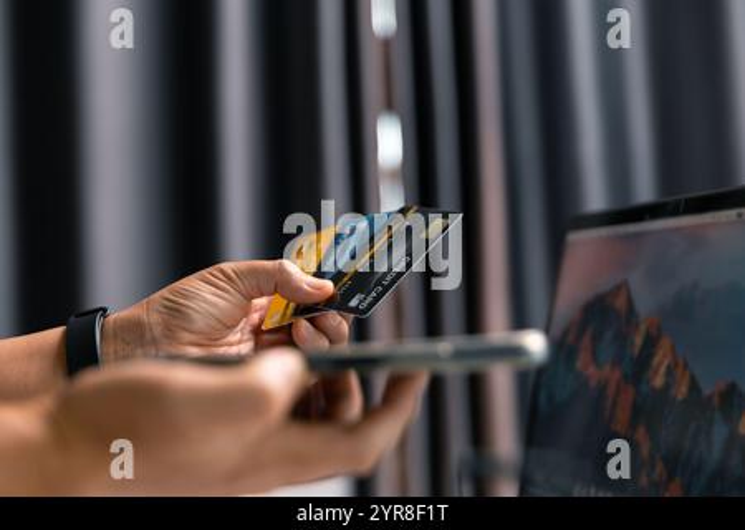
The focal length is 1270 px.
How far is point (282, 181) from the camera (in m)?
0.731
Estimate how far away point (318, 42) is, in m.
0.732
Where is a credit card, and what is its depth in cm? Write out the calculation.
Pixel: (363, 259)
Edges: (262, 325), (457, 212)
Span in pixels = sqrt((457 - 262)^2 + (325 - 212)^2) = 225 px
Physical span ≈ 8.6 cm
Depth = focal length * physical span / span in pixels = 1270 * 8.6 / 225 = 48.5 cm
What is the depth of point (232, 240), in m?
0.710
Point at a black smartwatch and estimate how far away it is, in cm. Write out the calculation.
Pixel: (83, 340)
Edges: (73, 375), (95, 308)
Span in pixels = sqrt((95 - 73)^2 + (375 - 308)^2) = 71 px
Physical span ≈ 2.9 cm
Depth = focal length * physical span / span in pixels = 1270 * 2.9 / 71 = 51.9 cm
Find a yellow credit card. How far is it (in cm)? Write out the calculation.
Pixel: (307, 264)
Edges: (265, 330), (328, 227)
Span in pixels = sqrt((328 - 265)^2 + (330 - 227)^2) = 121 px
Physical span ≈ 5.2 cm
Depth = focal length * physical span / span in pixels = 1270 * 5.2 / 121 = 54.6 cm
